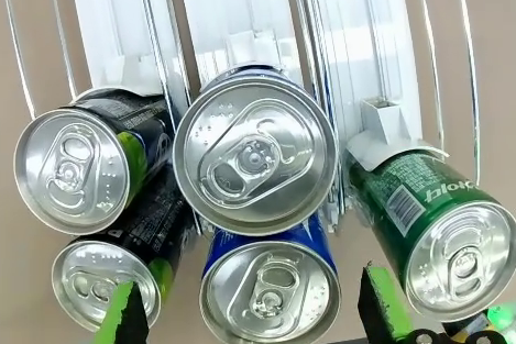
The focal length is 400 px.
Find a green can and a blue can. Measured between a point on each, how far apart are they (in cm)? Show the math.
Green can: at (449, 241), depth ≈ 12.4 cm
Blue can: at (271, 291), depth ≈ 13.6 cm
Offset across the image ≈ 6.5 cm
Depth offset = 13.6 - 12.4 = 1.2 cm
Total distance = √(offset across the image² + depth offset²) = √(6.5² + 1.2²) = 6.6 cm
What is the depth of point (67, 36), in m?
0.253
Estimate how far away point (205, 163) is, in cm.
12.4
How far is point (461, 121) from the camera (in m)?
0.244
